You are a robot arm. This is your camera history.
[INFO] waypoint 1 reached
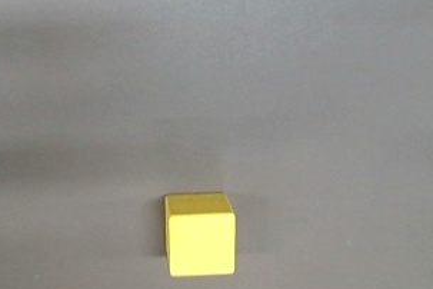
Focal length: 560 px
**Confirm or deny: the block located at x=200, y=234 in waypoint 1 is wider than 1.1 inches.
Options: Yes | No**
Yes

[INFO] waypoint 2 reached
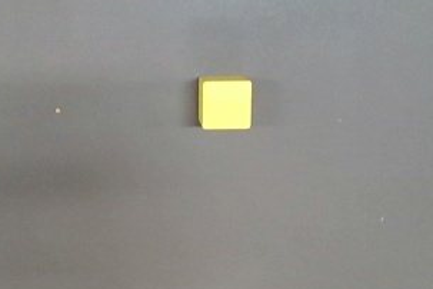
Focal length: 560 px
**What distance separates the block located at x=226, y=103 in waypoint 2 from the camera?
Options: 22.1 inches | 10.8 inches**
22.1 inches

